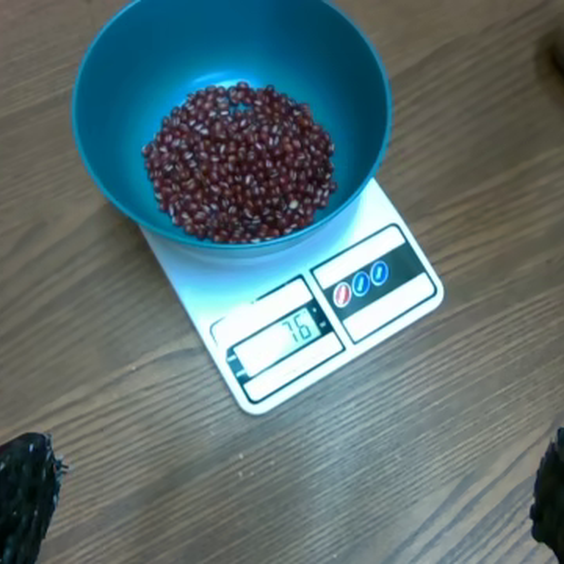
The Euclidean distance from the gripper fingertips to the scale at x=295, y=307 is 23 centimeters.
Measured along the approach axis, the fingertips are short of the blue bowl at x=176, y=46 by 27 centimeters.
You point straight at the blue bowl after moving 8 centimeters left and 7 centimeters up.
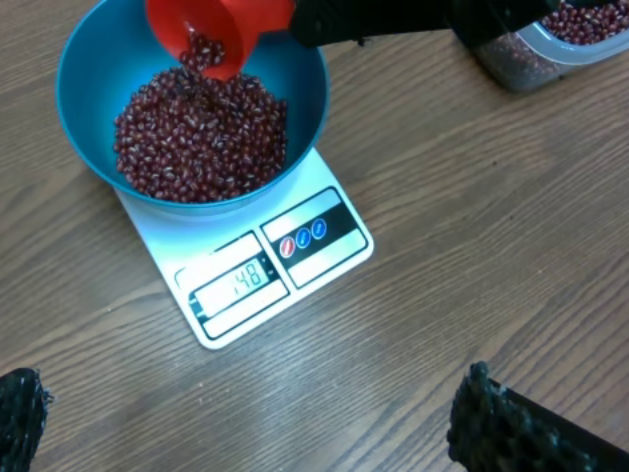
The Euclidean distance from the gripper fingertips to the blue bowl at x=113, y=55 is 28 centimeters.
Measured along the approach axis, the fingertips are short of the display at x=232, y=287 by 20 centimeters.
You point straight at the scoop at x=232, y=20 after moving 1 centimeter left and 8 centimeters up.
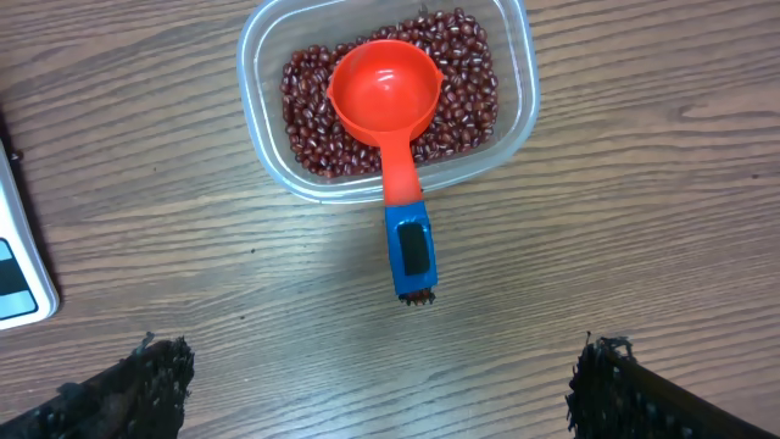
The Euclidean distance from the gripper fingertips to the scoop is 20 centimeters.
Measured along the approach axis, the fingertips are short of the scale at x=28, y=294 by 15 centimeters.
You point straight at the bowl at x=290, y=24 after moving 6 centimeters left and 8 centimeters up.
